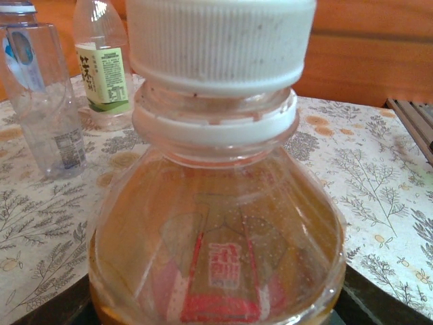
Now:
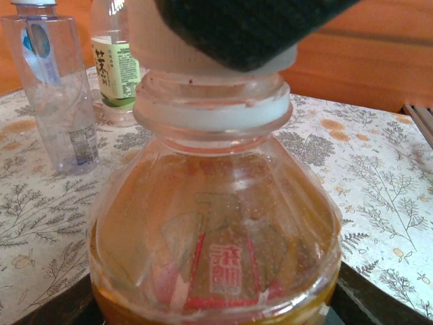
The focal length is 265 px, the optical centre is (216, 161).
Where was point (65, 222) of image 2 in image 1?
[53, 224]
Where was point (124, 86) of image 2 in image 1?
[110, 90]
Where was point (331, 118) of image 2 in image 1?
[316, 114]
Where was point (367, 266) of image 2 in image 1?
[349, 253]
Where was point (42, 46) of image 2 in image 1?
[25, 53]
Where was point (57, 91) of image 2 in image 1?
[41, 97]
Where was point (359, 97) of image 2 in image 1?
[344, 94]
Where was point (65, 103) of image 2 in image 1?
[50, 109]
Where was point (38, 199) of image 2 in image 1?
[26, 204]
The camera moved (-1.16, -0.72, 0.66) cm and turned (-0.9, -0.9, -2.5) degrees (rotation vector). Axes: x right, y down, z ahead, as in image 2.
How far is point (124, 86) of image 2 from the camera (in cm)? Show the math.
Same point in image 1: (110, 90)
Lens distortion: small
With the camera's turn undone = (110, 90) rotated by (0.9, 0.9, 2.5) degrees = (118, 81)
Disparity in x = 118 - 124 = -6 px, too small to triangulate
Estimated depth ≈ 35.9 cm
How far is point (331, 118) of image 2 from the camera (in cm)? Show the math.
Same point in image 1: (316, 114)
Lens distortion: small
With the camera's turn undone = (316, 114) rotated by (0.9, 0.9, 2.5) degrees = (323, 114)
Disparity in x = 323 - 331 = -8 px, too small to triangulate
Estimated depth ≈ 47.8 cm
